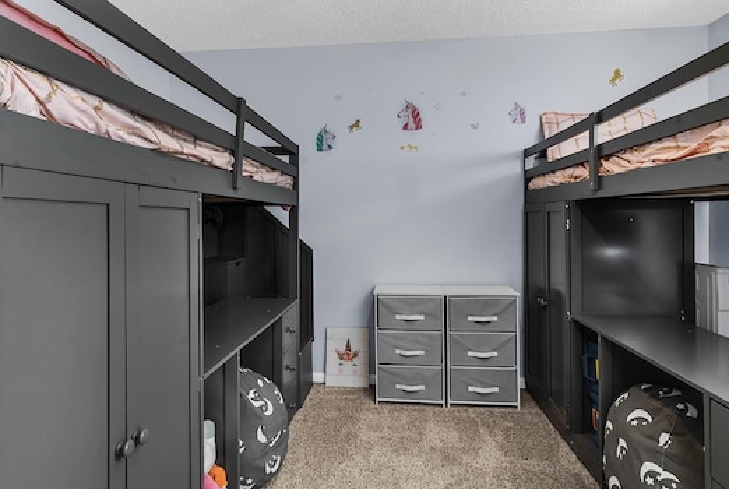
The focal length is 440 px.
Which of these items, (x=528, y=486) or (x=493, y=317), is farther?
(x=493, y=317)

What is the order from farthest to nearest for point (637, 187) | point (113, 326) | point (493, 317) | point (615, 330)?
point (493, 317)
point (615, 330)
point (637, 187)
point (113, 326)

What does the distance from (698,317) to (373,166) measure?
217 centimetres

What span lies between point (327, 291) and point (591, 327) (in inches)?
72.2

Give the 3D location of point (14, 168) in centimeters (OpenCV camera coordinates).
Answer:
(-62, -13, 74)

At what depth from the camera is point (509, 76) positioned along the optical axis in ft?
10.5

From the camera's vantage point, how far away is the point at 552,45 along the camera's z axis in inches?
125

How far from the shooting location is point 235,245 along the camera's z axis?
308cm

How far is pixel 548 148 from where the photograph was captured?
9.96ft

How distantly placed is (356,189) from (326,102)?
0.71 m

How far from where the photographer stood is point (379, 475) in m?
2.15

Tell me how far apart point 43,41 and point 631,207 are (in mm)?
2648

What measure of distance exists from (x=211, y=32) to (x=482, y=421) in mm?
3196

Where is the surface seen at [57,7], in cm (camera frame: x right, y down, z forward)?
(-178, -138, 244)

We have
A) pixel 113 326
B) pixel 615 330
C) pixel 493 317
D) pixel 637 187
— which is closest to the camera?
pixel 113 326

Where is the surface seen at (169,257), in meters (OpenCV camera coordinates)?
(-0.58, 0.04, 1.28)

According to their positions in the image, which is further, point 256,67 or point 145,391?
point 256,67

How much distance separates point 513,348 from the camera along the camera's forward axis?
2.89 metres

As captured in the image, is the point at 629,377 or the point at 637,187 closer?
the point at 637,187

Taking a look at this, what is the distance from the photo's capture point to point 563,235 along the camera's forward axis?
2.49 m

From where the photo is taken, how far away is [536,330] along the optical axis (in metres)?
3.06

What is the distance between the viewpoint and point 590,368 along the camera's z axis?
96.2 inches

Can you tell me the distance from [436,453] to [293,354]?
3.37ft
